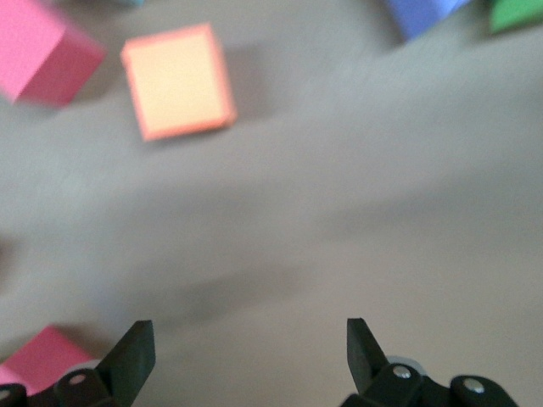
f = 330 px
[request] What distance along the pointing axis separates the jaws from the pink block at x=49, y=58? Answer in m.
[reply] Around 0.077 m.
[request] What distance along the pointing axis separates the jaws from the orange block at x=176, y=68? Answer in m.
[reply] Around 0.073 m.
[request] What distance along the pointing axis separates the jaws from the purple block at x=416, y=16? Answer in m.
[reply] Around 0.095 m.
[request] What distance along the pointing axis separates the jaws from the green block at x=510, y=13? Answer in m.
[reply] Around 0.100 m.
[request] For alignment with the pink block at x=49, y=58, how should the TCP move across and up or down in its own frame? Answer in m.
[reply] 0.141 m left; 0.152 m up.
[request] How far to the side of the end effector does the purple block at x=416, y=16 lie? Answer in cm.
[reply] 11.6 cm right.
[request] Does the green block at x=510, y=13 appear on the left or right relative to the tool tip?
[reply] Right.
